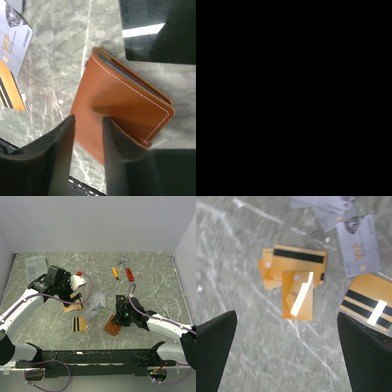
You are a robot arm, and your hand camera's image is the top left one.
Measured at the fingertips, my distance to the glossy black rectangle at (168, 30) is 88 mm.
